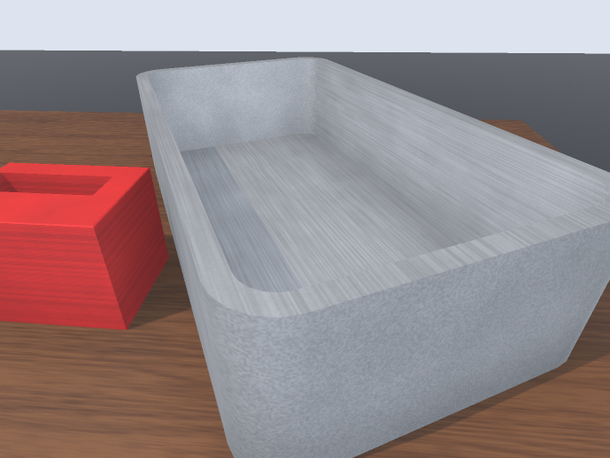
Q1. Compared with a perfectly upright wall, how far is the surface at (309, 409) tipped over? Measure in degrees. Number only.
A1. 0

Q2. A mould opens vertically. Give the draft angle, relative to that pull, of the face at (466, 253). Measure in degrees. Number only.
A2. 90

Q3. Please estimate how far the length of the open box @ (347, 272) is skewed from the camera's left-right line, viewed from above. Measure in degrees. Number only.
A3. 67

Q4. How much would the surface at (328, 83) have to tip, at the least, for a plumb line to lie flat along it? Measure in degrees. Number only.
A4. 0

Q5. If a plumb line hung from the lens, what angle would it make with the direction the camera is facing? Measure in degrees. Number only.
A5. 57

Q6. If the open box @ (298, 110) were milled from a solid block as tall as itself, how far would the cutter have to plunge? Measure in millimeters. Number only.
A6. 73

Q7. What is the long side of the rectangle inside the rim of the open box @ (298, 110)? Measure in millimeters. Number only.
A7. 292

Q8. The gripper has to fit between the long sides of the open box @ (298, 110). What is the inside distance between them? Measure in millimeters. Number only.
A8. 152

